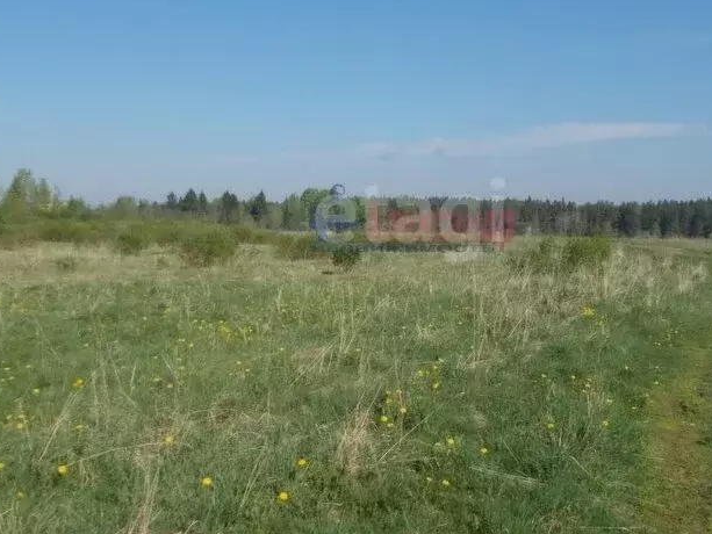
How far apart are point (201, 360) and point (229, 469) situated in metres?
3.66

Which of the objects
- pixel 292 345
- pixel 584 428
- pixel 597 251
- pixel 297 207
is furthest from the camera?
pixel 297 207

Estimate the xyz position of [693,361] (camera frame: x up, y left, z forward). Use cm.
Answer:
(-127, -453, 945)

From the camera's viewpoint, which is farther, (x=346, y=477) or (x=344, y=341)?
(x=344, y=341)

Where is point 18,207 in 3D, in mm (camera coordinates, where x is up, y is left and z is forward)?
(4600, 25307, 56293)

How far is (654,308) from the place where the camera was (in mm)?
13340

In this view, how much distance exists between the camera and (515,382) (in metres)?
7.81

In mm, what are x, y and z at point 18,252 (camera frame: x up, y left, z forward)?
(797, 16861, 37669)

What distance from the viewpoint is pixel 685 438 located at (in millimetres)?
6244

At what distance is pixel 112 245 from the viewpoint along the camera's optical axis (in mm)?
39724

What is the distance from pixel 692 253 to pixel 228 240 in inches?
981

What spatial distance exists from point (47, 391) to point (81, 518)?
3.42m

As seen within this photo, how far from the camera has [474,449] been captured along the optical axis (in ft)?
18.5

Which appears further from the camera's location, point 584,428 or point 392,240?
point 392,240

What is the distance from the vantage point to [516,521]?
4.27 metres

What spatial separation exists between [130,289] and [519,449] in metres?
12.7

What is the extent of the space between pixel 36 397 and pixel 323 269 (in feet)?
64.0

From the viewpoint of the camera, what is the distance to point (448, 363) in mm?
8424

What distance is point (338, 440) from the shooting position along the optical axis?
17.9 ft

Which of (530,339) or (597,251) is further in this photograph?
(597,251)

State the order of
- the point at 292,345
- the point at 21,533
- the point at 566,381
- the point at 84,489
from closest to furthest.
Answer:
1. the point at 21,533
2. the point at 84,489
3. the point at 566,381
4. the point at 292,345

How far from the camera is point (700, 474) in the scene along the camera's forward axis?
211 inches

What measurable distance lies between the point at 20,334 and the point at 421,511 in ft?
25.9
